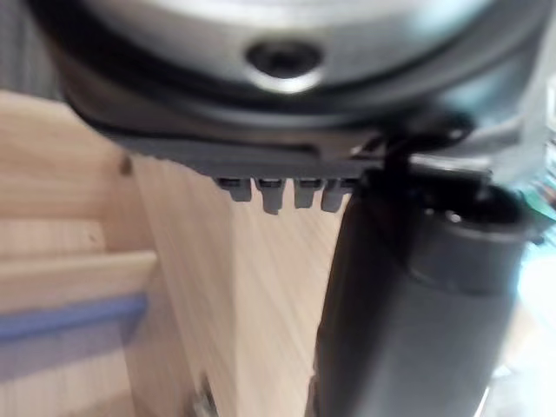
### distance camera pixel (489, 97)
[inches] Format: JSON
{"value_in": 1.8}

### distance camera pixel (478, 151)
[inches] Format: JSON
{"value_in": 2.0}

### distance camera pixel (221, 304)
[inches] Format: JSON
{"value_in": 12.2}

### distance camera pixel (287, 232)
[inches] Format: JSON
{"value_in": 10.1}

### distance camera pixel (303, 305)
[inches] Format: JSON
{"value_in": 9.4}

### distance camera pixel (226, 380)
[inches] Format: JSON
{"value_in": 11.7}

